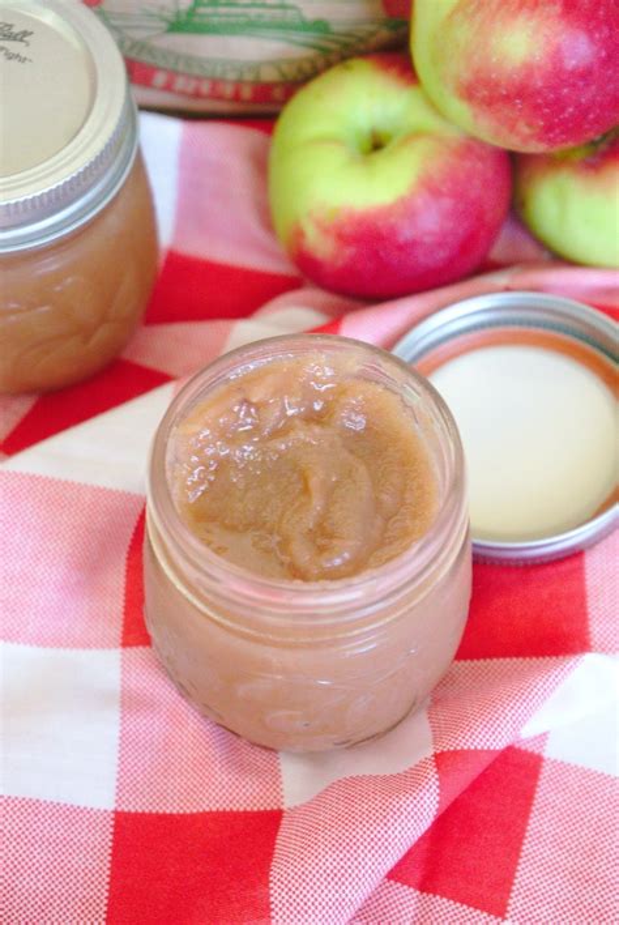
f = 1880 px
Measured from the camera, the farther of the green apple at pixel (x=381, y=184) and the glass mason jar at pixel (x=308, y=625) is the green apple.
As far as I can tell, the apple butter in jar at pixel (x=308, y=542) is 0.472 meters from the camera.
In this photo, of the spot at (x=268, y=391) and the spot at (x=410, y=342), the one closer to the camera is the spot at (x=268, y=391).
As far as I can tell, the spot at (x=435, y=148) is 0.591 meters from the camera.
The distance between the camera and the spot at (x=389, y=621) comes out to 0.466 meters.
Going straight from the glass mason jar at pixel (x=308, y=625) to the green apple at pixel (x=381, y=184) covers 0.182 meters.
